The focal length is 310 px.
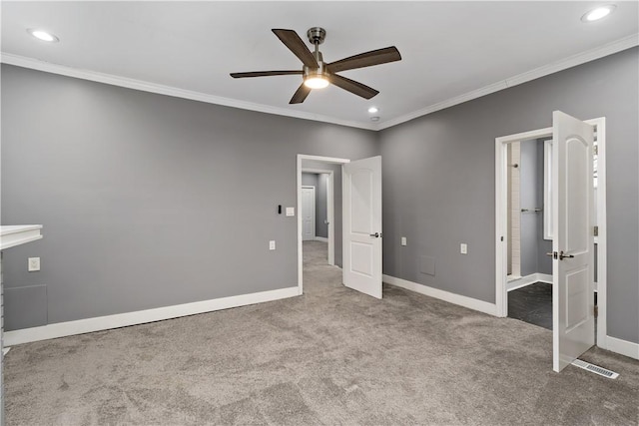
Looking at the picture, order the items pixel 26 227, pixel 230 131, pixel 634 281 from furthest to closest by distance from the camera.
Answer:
pixel 230 131 > pixel 634 281 > pixel 26 227

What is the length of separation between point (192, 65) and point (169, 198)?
1.49m

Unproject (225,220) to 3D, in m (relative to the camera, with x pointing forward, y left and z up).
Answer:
(3.96, 1.21, -0.10)

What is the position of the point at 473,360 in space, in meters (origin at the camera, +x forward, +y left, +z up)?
(2.60, -1.29, -1.24)

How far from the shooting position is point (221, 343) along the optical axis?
2.96 metres

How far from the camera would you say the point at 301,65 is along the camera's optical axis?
3.13 metres

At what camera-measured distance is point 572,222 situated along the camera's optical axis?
2555mm

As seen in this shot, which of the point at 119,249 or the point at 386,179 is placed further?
the point at 386,179

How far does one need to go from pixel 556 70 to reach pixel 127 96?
14.6 feet

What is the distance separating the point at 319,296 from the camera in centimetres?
443

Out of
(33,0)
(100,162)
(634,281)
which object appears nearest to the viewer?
(33,0)

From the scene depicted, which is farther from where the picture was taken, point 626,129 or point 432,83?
point 432,83

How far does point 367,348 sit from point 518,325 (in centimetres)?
177

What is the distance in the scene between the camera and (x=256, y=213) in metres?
4.18

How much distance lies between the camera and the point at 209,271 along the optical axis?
152 inches

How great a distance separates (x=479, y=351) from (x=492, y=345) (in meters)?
0.22

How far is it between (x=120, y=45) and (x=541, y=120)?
4082 millimetres

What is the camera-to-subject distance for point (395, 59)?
208 centimetres

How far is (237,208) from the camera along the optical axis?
4.04 meters

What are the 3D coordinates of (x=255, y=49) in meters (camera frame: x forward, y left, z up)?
(2.75, 0.57, 1.46)

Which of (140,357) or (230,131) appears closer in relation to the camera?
(140,357)

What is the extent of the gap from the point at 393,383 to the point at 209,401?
4.29 feet

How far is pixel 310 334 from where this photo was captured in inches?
124
